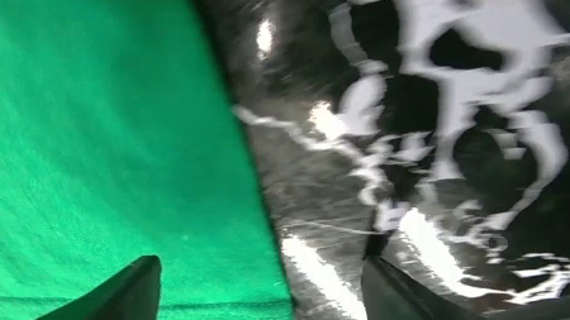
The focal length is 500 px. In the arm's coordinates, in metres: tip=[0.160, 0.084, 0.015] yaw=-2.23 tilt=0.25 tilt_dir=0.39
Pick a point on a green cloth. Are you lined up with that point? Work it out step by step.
Green cloth: pixel (48, 135)
Where the gripper would land: (266, 248)
Error right in the image: about -0.060 m
Error up in the image: about 0.037 m
Image right, in the arm's axes = (cos(yaw), sin(yaw)) = (cos(-2.23), sin(-2.23)) = (-0.612, -0.790)
Image up, in the arm's axes = (-sin(yaw), cos(yaw)) = (0.790, -0.612)
Move = error right * image right + error up * image up = -0.060 * (-0.612, -0.790) + 0.037 * (0.790, -0.612) = (0.066, 0.025) m
New position = tip + move = (0.160, 0.084) + (0.066, 0.025) = (0.226, 0.109) m
Length of the move = sqrt(0.066^2 + 0.025^2) = 0.071 m
Lined up (within 0.02 m)? 0.071 >= 0.02, so no
